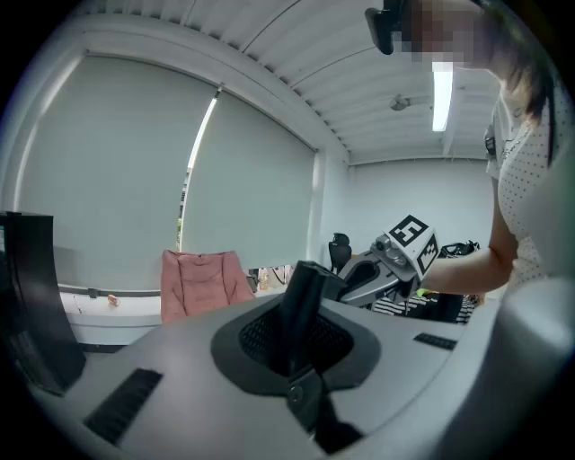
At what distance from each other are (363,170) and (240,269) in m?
3.137

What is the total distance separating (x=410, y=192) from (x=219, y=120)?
10.779ft

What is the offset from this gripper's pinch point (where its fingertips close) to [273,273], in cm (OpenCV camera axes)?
(-21.6, 52.7, 162.6)

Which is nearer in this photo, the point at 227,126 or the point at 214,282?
the point at 214,282

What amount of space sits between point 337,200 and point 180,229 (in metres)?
2.498

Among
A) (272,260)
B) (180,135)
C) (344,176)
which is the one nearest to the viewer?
(180,135)

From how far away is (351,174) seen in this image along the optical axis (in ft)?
9.344

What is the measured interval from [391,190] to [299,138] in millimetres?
2063

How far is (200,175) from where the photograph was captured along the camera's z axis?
1064 millimetres

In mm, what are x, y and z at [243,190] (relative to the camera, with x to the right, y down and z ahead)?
(-490, -422, 1391)

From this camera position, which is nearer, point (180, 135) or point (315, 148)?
point (180, 135)

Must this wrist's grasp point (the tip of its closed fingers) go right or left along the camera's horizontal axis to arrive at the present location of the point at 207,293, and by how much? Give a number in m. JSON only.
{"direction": "left", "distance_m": 0.659}

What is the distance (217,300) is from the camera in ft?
3.090

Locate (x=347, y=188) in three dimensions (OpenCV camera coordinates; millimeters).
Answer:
(1322, -953, 2881)

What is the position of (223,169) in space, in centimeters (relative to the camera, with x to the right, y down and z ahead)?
(-65.6, -60.3, 120.4)

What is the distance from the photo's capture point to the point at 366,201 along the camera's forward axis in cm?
263.8

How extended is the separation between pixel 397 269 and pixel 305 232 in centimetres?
200.7

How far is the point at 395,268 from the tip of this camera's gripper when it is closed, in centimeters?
17.3

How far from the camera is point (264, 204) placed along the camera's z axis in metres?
1.595

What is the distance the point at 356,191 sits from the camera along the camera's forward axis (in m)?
2.782

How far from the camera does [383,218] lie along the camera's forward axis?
241.0 centimetres

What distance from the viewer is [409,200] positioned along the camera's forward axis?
210.7 cm

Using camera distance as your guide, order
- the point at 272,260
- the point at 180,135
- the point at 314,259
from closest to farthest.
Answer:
the point at 180,135
the point at 272,260
the point at 314,259

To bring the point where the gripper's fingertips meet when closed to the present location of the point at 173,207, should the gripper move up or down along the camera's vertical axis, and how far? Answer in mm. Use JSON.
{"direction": "up", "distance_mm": 244}

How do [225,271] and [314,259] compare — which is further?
[314,259]

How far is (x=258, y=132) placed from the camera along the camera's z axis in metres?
1.427

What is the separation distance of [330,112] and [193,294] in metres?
2.828
